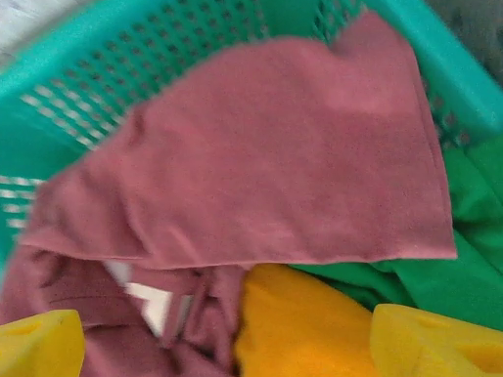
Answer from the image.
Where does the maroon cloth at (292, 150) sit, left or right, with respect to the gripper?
The maroon cloth at (292, 150)? right.
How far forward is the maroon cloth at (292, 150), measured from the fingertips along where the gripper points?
Something like 10.1cm.
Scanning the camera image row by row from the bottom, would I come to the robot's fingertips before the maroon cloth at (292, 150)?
Yes.
